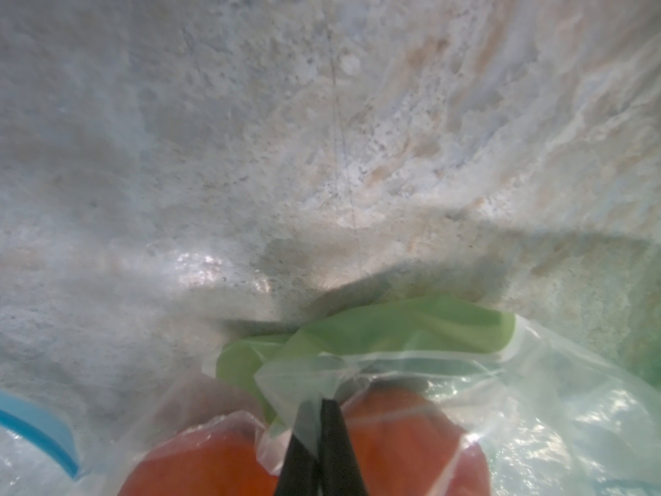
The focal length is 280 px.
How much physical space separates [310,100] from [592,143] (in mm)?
101

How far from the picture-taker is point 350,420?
3.90 inches

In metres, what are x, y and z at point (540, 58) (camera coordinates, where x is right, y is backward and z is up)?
(0.063, -0.088, 0.054)

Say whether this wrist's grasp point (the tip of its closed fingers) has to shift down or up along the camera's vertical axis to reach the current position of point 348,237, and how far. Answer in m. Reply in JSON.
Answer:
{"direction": "up", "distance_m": 0.056}

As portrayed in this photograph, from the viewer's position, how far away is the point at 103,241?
8.8cm

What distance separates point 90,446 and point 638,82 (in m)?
0.26

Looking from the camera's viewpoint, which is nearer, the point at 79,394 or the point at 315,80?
the point at 315,80

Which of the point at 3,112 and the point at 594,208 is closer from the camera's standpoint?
the point at 3,112

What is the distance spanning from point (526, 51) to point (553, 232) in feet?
0.22

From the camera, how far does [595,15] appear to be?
0.282 ft

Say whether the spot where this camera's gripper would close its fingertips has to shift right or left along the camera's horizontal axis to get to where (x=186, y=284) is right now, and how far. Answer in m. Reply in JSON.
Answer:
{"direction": "left", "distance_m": 0.049}

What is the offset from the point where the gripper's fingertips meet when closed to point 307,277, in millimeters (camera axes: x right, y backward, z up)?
(-4, -13, 41)

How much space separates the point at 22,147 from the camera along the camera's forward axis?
7.4cm

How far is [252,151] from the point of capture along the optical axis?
0.278 ft

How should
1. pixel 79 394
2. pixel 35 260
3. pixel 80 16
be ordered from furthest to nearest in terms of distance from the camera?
pixel 79 394 > pixel 35 260 > pixel 80 16

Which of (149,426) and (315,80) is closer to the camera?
(315,80)

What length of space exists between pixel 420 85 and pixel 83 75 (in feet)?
0.30

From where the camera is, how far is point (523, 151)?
0.10 m

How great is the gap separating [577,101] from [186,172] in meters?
0.13

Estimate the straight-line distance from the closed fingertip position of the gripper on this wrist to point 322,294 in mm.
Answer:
39

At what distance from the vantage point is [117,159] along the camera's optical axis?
0.259 ft

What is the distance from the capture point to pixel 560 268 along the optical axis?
5.02 inches

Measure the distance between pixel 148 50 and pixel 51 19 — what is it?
21mm

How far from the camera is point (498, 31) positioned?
8.3cm

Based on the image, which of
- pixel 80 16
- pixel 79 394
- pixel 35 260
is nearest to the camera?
pixel 80 16

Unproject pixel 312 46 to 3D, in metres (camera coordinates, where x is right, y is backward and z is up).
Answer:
(-0.005, -0.076, 0.051)

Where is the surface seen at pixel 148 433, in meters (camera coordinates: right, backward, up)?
(-0.090, -0.131, -0.086)
